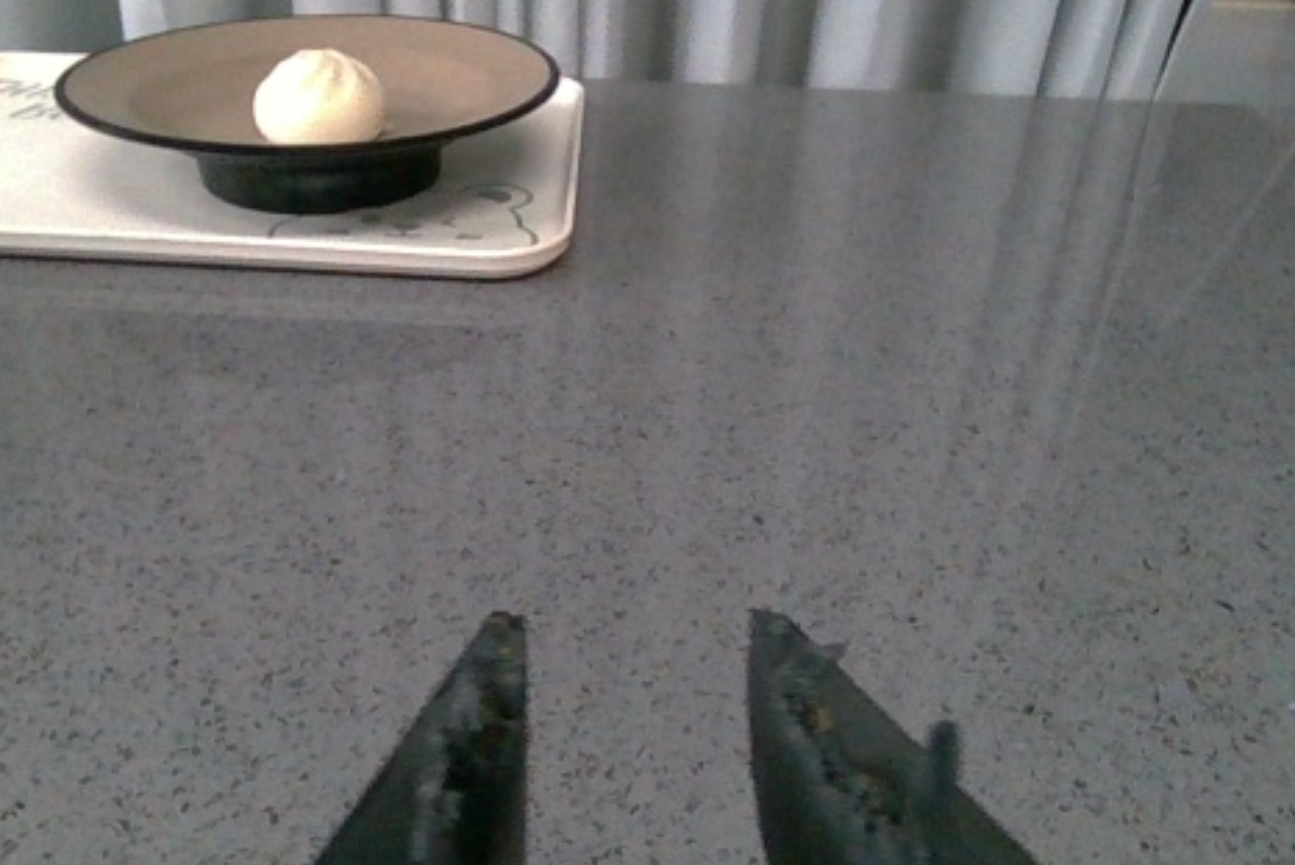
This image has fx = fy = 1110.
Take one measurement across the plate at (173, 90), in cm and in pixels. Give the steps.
Physical size ≈ 18.4 cm
Edges: (85, 123), (535, 107)
Size in the image = √((535 − 85)² + (123 − 107)²) = 450 px
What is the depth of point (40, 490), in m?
0.314
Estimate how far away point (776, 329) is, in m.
0.411
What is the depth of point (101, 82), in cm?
51.3
